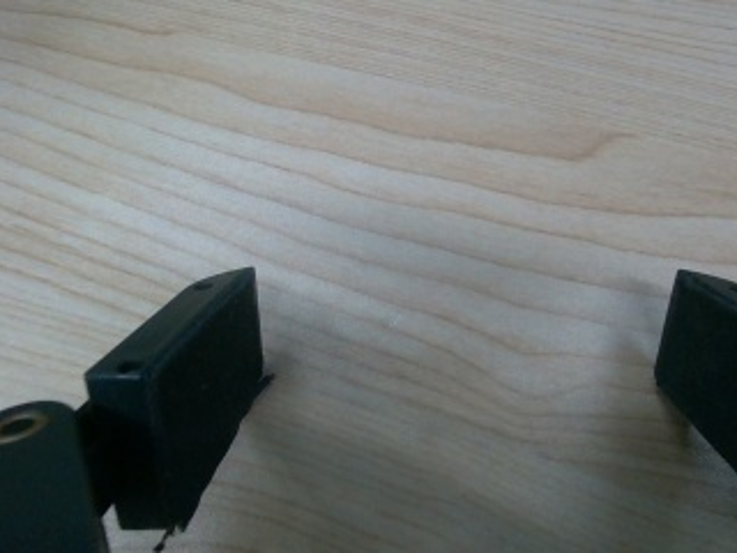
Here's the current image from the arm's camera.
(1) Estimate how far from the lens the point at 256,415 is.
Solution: Maybe 10.2 centimetres.
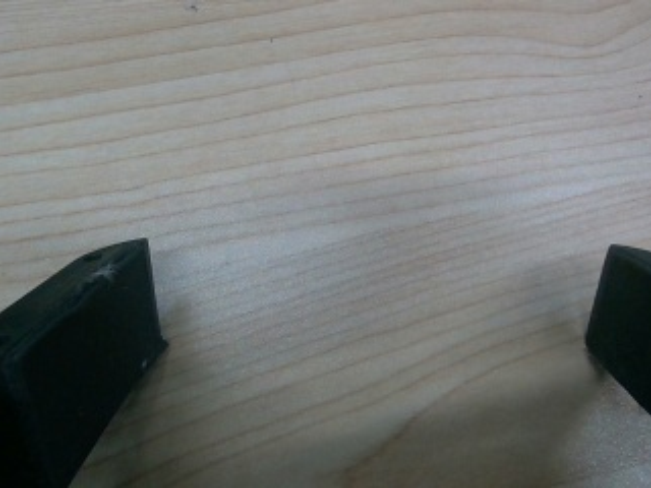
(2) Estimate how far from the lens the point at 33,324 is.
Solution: Maybe 6.4 centimetres.
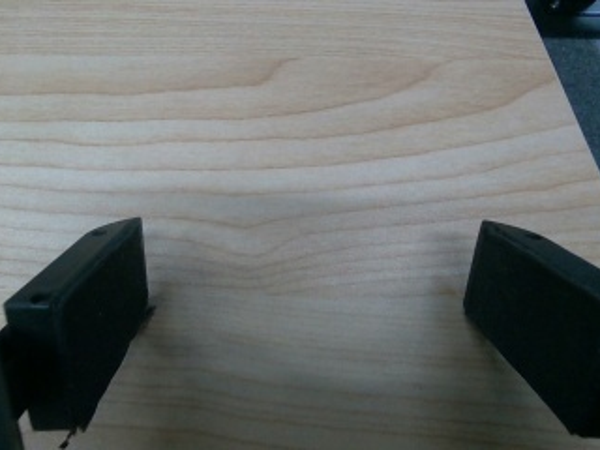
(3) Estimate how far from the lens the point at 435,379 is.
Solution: Maybe 10.2 centimetres.
